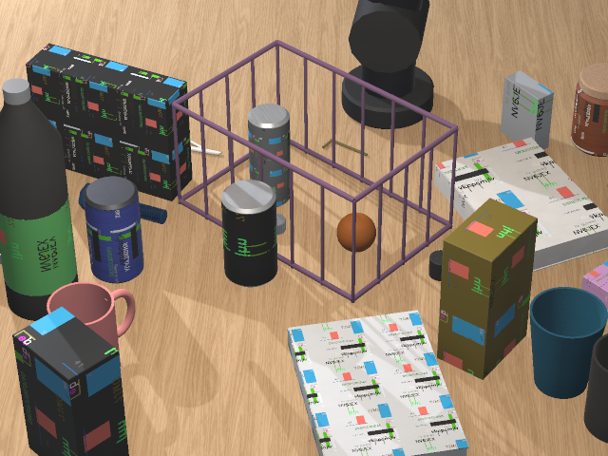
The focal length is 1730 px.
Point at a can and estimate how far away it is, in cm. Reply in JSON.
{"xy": [114, 229], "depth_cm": 208.1}
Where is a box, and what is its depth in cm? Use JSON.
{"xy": [113, 118], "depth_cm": 222.7}
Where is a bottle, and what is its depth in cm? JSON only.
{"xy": [32, 205], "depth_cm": 197.7}
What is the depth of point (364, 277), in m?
2.145
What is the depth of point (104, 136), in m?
2.254
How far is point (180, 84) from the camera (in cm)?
220.3
